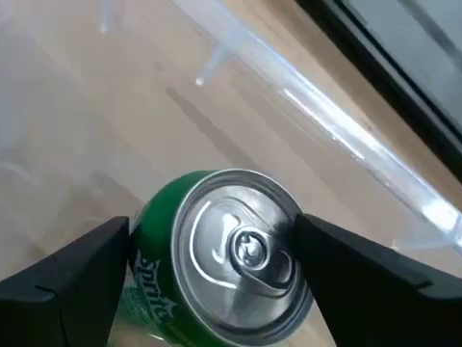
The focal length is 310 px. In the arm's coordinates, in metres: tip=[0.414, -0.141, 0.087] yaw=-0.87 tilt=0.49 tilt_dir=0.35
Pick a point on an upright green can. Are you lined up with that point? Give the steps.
Upright green can: at (216, 255)
Going straight down, the gripper lands at: (216, 227)
Gap right in the image ≈ -0.004 m
Gap up in the image ≈ -0.008 m
Image right, in the arm's axes = (cos(yaw), sin(yaw)) = (cos(-0.87), sin(-0.87)) = (0.645, -0.764)
Image up, in the arm's axes = (-sin(yaw), cos(yaw)) = (0.764, 0.645)
Move = gap right · image right + gap up · image up = -0.004 · (0.645, -0.764) + (-0.008) · (0.764, 0.645) = (-0.009, -0.002) m
Target = tip + move = (0.414, -0.141) + (-0.009, -0.002) = (0.405, -0.143) m
Length of the move = √((-0.009)² + (-0.002)²) = 0.009 m
Lined up (within 0.02 m)? 0.009 < 0.02, so yes
